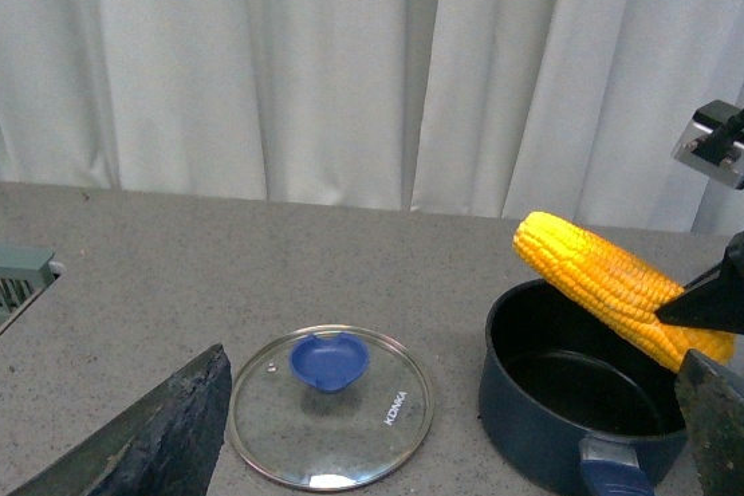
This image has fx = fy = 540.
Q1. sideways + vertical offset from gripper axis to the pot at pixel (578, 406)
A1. 5.5 inches to the right, 10.2 inches down

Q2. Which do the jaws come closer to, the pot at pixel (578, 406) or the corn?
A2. corn

